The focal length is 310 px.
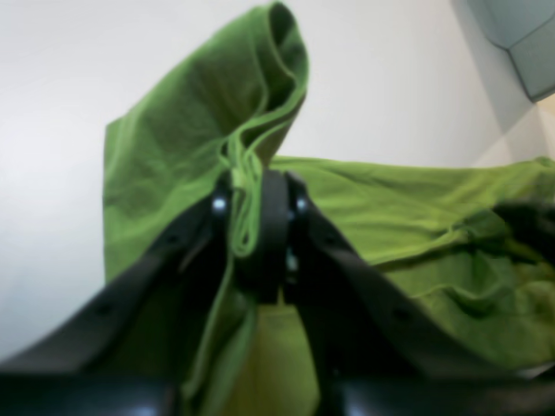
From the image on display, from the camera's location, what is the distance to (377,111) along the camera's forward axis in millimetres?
334

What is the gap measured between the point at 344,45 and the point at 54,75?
0.281 metres

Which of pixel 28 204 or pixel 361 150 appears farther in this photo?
pixel 361 150

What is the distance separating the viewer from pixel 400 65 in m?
0.386

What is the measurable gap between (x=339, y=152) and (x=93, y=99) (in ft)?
0.646

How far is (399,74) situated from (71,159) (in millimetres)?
352

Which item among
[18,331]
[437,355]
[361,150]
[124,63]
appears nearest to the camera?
[437,355]

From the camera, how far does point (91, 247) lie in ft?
0.558

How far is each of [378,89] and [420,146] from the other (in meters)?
0.075

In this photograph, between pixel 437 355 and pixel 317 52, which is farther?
pixel 317 52

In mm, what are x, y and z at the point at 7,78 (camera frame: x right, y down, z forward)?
(-165, -79, 178)

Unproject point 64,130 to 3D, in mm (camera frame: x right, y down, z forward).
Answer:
(-132, -48, 184)

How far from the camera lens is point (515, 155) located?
1.453 feet

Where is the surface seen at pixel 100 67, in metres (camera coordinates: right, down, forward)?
(-0.123, -0.097, 0.208)

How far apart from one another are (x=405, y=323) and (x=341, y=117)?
0.877 feet

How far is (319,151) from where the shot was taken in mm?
273

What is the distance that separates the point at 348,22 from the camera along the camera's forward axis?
14.46 inches

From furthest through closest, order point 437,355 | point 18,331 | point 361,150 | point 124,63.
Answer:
1. point 361,150
2. point 124,63
3. point 18,331
4. point 437,355

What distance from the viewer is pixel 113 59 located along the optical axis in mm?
215

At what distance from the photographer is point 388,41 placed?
15.42 inches

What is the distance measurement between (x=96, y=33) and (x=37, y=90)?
0.064 metres

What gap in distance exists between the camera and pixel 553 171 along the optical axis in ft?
1.278
